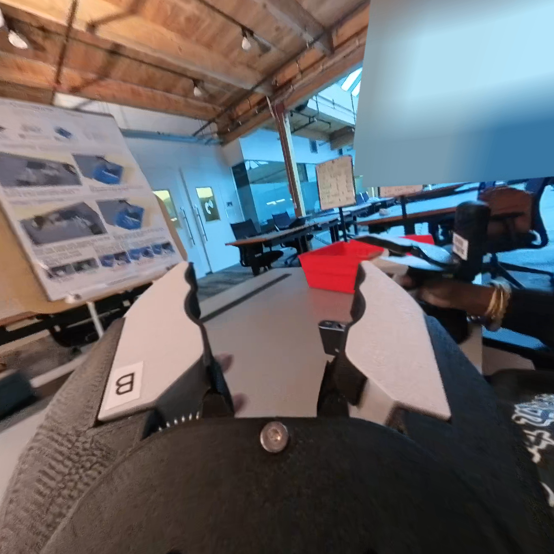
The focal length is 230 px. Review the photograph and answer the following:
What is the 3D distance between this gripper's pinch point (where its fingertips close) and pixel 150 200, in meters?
0.619

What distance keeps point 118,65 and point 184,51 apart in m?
1.052

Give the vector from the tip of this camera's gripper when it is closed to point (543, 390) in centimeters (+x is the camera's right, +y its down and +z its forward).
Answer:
(27.0, 12.5, 9.2)

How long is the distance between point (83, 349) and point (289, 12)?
4.556 m

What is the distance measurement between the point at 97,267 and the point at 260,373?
0.427 meters

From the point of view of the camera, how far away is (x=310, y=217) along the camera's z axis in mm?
4128

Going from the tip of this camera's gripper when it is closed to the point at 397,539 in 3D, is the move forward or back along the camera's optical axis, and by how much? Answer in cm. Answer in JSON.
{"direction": "back", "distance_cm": 10.6}

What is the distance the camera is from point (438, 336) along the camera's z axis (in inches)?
3.06

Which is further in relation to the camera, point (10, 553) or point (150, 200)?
point (150, 200)

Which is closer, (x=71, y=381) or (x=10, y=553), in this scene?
(x=10, y=553)

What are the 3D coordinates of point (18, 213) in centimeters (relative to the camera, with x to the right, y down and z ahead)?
(-49.2, -12.0, 44.1)

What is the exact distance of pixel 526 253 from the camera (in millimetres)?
2374

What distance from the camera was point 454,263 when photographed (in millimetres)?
338

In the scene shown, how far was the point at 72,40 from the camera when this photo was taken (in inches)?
109.58

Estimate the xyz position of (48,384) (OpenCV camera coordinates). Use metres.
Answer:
(-0.472, 0.222, 0.481)

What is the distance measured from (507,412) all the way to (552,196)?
5922 mm

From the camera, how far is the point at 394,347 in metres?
0.074

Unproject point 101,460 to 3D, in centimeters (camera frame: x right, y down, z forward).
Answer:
(-3.7, 3.9, 4.9)

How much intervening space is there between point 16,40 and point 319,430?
14.265ft

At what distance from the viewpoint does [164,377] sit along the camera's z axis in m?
0.065

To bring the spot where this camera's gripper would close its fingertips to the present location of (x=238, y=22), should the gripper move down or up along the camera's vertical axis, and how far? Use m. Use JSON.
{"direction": "up", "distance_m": 3.337}

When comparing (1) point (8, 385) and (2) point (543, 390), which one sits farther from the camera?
(1) point (8, 385)

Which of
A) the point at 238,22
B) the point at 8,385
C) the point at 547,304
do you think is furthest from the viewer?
the point at 238,22

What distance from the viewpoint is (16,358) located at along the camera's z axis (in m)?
2.767

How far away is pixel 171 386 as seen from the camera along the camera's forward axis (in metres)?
0.063

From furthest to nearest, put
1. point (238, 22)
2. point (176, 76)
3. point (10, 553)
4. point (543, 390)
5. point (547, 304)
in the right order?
1. point (176, 76)
2. point (238, 22)
3. point (547, 304)
4. point (543, 390)
5. point (10, 553)

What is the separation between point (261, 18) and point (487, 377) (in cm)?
452.6
